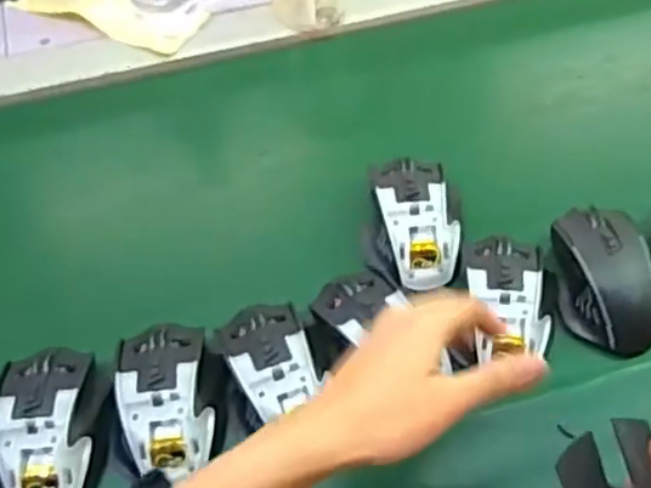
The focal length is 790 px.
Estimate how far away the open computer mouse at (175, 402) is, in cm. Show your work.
Endpoints: (172, 324), (172, 481)
Physical span ≈ 10.5 cm
Span in pixels = 481 − 324 = 157 px
Distance from the camera = focal length × physical span / span in pixels = 790 × 10.5 / 157 = 52.8 cm
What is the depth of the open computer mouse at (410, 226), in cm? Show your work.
Endpoints: (415, 160), (415, 294)
Physical span ≈ 10.2 cm
Span in pixels = 294 − 160 = 134 px
Distance from the camera = focal length × physical span / span in pixels = 790 × 10.2 / 134 = 60.1 cm
